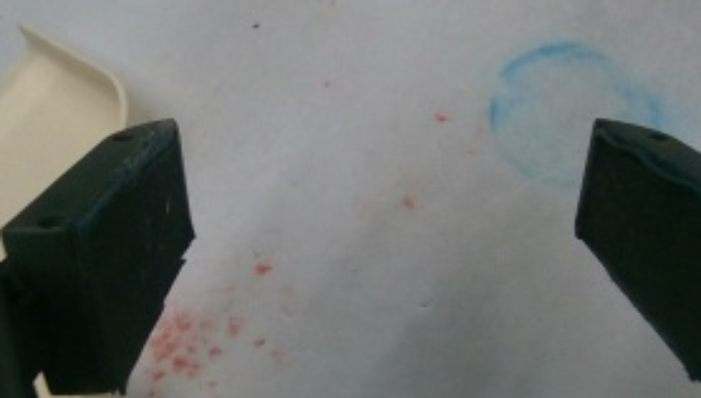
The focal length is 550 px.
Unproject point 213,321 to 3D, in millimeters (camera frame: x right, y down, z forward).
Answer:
(-38, 34, 153)

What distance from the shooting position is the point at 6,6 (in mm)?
254

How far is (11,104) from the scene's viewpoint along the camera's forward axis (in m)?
0.215

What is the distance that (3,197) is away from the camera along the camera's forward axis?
0.635 ft

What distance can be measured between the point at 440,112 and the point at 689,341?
0.102 m

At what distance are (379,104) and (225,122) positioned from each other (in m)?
0.053

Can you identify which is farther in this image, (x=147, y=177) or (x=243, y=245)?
(x=243, y=245)

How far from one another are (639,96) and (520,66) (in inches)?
1.34

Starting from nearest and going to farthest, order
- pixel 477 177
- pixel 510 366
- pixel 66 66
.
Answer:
1. pixel 510 366
2. pixel 477 177
3. pixel 66 66

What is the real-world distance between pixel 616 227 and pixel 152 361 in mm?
124

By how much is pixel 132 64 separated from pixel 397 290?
141 millimetres

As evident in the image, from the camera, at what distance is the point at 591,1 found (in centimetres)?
16.8

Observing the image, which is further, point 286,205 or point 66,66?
point 66,66

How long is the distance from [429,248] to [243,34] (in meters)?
0.112

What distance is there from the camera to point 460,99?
16.5cm

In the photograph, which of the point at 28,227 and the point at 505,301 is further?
the point at 505,301

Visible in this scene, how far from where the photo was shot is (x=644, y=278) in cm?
8.4

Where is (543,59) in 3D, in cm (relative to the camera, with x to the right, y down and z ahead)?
(5.8, -4.2, 16.3)

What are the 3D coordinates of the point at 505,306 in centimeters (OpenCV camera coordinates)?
(3.8, 2.6, 13.5)

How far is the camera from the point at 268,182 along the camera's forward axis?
0.169 meters

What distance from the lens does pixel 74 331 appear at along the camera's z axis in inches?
2.90

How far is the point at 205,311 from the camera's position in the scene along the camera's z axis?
0.155m

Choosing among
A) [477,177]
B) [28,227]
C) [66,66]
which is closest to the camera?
[28,227]
